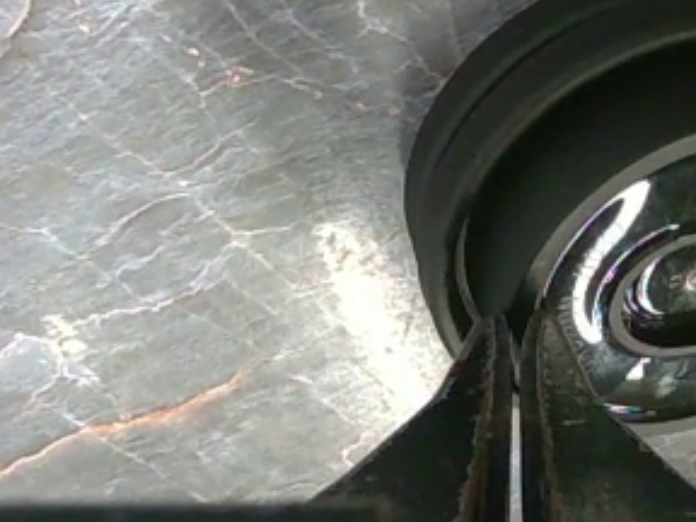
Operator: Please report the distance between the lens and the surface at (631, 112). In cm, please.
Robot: approx. 13.0 cm
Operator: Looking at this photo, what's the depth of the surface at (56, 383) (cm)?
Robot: approx. 19.2 cm
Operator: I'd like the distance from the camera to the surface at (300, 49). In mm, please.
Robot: approx. 148 mm
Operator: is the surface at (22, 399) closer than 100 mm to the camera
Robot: nope
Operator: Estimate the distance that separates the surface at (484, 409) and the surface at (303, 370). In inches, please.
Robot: approx. 3.8 in
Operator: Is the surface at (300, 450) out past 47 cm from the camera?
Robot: nope
